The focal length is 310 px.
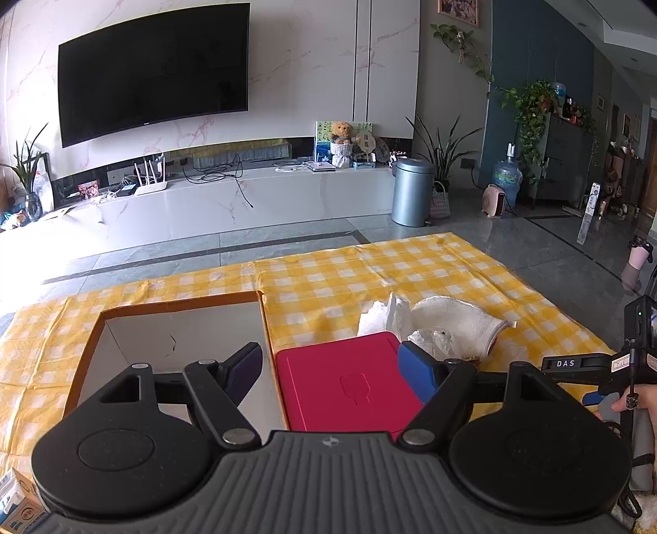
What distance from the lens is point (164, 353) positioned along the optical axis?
0.338 m

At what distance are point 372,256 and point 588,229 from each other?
2.817 m

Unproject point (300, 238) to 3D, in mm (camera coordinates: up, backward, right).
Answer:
(189, -1606, -156)

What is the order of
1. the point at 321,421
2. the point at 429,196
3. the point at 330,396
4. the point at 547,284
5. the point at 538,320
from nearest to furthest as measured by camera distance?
1. the point at 321,421
2. the point at 330,396
3. the point at 538,320
4. the point at 547,284
5. the point at 429,196

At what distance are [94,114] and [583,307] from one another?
9.085 feet

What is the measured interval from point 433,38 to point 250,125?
145.4 cm

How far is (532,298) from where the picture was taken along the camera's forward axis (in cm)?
51.9

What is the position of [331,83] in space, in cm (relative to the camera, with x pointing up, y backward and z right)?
(117.5, -162.2, 0.7)

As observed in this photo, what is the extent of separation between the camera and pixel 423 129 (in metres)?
1.982

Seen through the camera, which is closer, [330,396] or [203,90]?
[330,396]

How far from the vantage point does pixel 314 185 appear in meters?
1.700

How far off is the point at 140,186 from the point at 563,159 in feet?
11.451

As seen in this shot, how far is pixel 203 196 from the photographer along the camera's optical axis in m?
1.512

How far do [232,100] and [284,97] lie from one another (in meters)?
0.328

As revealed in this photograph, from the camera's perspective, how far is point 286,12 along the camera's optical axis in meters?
1.291

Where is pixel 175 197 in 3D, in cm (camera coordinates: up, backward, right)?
(41.4, -145.8, -82.8)

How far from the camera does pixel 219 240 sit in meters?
1.575

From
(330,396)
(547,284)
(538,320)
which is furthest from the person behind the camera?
(547,284)

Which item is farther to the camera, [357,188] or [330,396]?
[357,188]

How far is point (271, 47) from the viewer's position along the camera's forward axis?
139.4 centimetres

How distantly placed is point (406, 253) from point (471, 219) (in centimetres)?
156.8

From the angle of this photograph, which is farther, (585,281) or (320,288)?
(585,281)

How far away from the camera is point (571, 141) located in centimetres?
210.3
